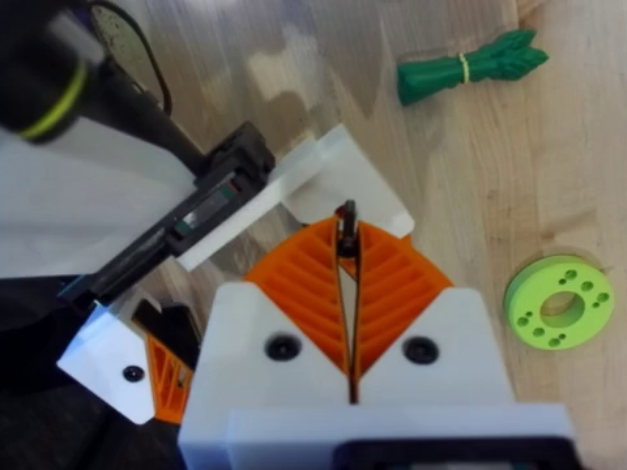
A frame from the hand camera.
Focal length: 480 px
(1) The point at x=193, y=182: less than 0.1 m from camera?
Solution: No
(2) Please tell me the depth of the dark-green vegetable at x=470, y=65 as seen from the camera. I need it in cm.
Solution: Roughly 32.5 cm
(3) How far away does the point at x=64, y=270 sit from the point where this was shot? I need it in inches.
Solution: Roughly 7.0 in
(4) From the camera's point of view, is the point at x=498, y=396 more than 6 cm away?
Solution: Yes
